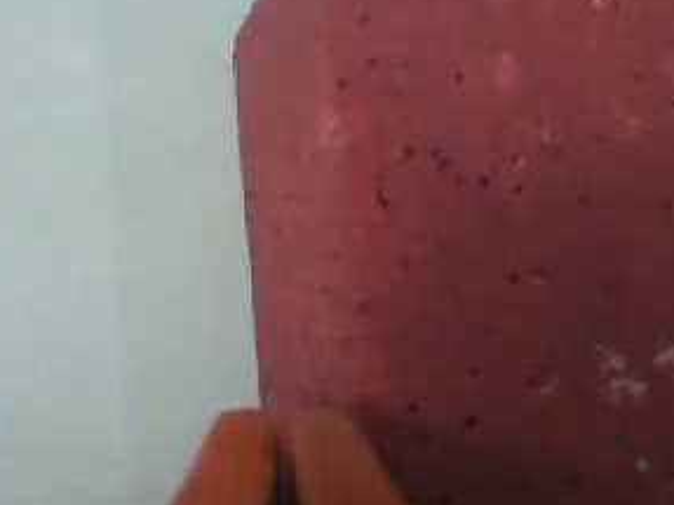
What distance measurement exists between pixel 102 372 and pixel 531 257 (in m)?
0.07

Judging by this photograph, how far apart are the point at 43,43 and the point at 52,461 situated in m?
0.06

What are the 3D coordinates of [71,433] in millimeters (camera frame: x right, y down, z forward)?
(-37, 25, 159)

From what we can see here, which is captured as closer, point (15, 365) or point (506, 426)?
point (506, 426)

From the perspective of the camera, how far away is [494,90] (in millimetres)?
132

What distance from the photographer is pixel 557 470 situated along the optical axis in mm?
124

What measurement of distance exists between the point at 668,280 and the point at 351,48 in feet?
0.14

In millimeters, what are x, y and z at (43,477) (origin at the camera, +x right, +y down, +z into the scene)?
(-40, 31, 157)

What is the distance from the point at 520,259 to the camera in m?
0.13

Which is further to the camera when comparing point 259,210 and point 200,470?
point 259,210

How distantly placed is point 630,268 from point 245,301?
61 millimetres

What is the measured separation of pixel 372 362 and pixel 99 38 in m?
0.08

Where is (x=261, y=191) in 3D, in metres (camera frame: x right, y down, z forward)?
(-0.010, -0.008, 0.160)

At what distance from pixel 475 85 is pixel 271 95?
3.4 centimetres

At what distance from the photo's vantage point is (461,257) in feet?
0.42

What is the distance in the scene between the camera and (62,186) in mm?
165

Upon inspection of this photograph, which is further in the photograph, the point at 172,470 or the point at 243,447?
the point at 172,470

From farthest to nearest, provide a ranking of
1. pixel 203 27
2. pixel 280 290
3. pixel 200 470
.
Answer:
pixel 203 27 > pixel 280 290 > pixel 200 470

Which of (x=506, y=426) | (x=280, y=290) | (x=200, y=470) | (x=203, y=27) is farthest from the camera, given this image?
(x=203, y=27)

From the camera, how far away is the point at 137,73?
0.565 ft

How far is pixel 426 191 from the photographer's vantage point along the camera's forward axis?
0.13 meters

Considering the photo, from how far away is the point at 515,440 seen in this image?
0.12m

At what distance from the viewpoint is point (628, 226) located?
0.434 ft
